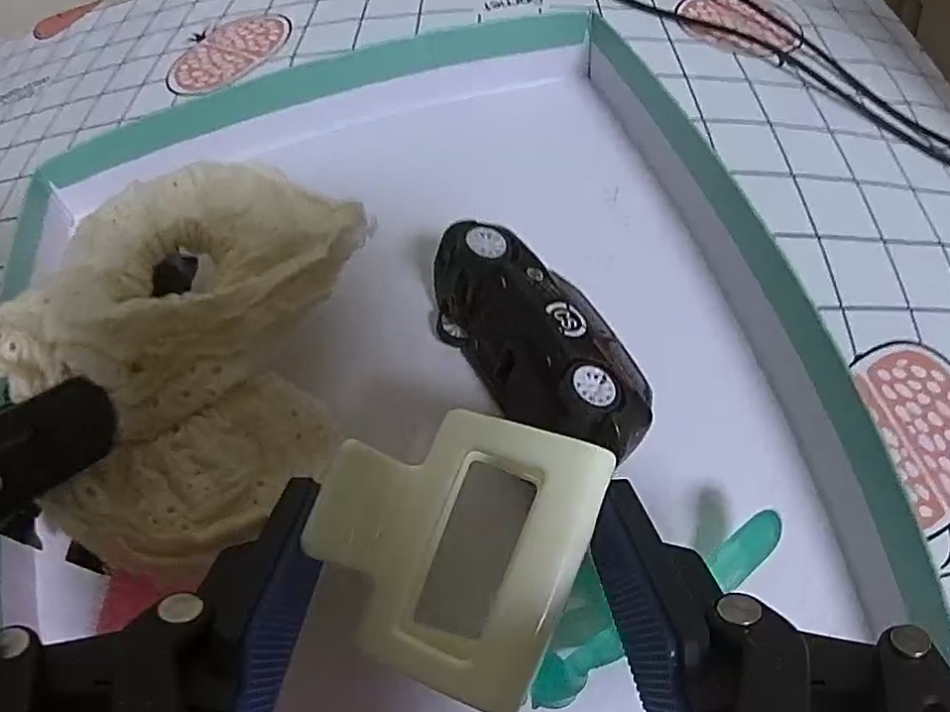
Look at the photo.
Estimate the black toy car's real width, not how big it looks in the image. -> The black toy car: about 3.4 cm.
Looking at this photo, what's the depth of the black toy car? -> About 13.2 cm.
